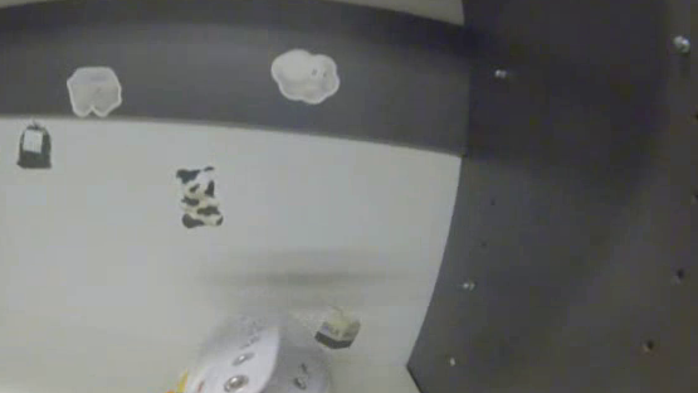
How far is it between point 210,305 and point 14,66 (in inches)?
11.20

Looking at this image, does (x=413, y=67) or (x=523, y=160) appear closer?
(x=523, y=160)

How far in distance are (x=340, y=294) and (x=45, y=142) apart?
0.908 ft

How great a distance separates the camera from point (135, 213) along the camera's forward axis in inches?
10.78

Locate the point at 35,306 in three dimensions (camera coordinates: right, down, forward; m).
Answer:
(-0.271, 0.113, 0.265)

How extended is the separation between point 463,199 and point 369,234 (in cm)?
8.1

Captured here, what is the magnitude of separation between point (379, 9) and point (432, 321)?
280 millimetres

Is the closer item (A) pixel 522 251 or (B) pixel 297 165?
(A) pixel 522 251

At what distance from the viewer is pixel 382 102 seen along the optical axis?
301mm

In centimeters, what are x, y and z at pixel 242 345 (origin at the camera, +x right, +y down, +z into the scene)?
(-4.1, 7.0, 15.3)

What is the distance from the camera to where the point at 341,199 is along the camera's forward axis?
0.306 m

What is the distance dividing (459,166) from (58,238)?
33.5cm

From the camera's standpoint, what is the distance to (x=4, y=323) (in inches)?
9.42

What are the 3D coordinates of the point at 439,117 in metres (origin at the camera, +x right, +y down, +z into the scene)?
(0.076, -0.069, 0.313)

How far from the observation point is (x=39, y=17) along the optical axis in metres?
0.227

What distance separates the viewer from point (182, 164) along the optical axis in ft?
0.908

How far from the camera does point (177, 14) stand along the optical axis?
0.257 meters

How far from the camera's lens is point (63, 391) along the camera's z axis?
7.52 inches

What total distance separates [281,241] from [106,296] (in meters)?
0.157

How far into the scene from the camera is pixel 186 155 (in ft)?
0.907
